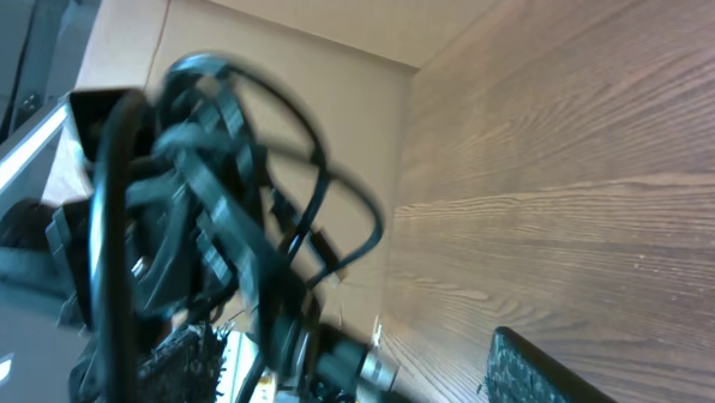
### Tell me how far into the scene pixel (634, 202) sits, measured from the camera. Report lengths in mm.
411

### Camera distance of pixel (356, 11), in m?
0.869

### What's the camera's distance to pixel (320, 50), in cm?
106.5

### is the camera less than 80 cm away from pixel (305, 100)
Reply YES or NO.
NO.

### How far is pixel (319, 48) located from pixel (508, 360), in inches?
42.9

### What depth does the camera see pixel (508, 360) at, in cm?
8.3

